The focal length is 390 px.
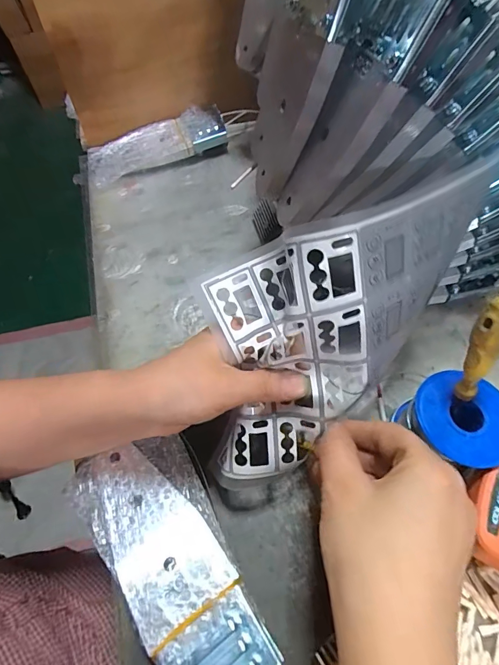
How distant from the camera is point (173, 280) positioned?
403 millimetres

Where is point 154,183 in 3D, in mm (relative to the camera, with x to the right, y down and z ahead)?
(-120, -188, 474)

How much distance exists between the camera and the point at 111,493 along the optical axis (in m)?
0.290

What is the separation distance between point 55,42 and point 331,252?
0.408 metres

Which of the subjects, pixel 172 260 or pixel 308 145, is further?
pixel 172 260

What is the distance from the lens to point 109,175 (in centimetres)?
47.0

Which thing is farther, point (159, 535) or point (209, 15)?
point (209, 15)

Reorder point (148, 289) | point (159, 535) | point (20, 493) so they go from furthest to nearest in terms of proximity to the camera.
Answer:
point (20, 493), point (148, 289), point (159, 535)

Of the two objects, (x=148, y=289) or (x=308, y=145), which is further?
(x=148, y=289)

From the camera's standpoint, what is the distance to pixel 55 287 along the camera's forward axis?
4.448ft

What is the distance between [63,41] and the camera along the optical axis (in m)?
0.388

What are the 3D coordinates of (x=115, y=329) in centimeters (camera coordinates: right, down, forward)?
(-13.2, -0.4, 37.7)

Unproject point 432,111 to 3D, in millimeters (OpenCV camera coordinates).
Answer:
(103, -126, 216)

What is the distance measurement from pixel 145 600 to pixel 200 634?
0.129 ft

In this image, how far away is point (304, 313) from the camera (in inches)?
8.50

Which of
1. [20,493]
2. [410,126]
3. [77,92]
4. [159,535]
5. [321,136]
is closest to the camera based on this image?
[410,126]

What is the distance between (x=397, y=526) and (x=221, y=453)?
15.3 cm

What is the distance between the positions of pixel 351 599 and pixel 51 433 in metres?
0.194

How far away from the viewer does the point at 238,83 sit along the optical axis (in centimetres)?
47.6

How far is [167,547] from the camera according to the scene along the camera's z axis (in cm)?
27.0

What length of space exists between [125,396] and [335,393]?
0.132 m

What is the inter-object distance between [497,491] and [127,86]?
54.7cm

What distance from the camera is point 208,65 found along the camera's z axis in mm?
462
